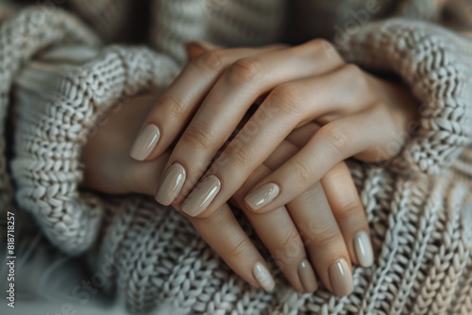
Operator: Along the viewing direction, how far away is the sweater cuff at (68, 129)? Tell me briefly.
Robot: The distance between the lens and the sweater cuff at (68, 129) is 34.9cm.
